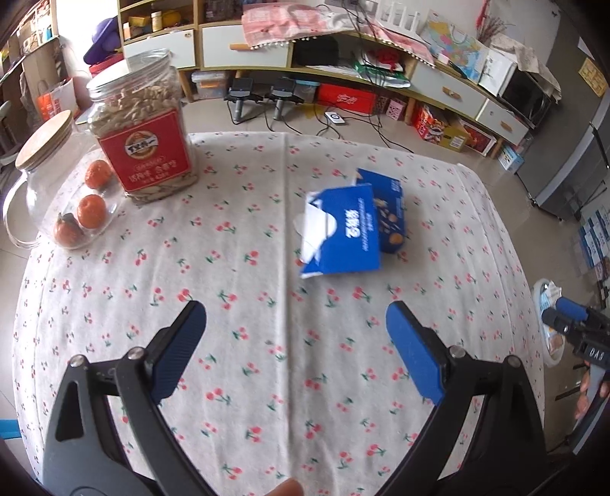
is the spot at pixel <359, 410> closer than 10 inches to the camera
Yes
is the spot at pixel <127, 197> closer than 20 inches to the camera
Yes
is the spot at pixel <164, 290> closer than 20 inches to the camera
Yes
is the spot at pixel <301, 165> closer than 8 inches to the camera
No
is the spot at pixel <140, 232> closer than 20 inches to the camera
Yes
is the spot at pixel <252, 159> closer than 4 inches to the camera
No
